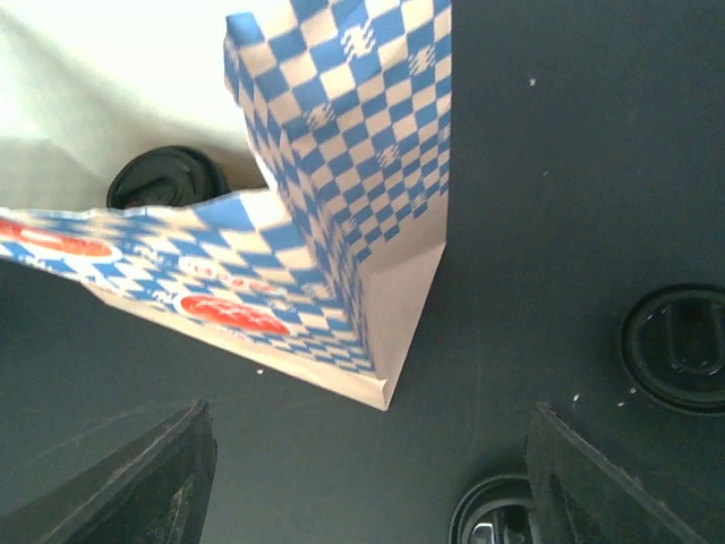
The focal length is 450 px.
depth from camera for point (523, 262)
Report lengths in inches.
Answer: 14.6 in
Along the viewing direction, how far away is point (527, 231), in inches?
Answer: 15.0 in
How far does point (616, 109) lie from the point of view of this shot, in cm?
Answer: 41.6 cm
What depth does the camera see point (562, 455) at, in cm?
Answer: 7.6 cm
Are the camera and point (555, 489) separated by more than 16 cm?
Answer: no
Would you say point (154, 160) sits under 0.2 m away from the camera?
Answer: no
